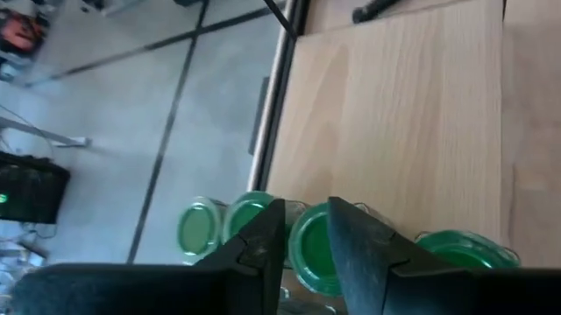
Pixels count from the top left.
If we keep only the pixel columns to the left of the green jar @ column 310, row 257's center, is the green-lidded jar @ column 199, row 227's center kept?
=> yes
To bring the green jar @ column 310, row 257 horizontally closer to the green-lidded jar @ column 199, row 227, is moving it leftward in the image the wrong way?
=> no
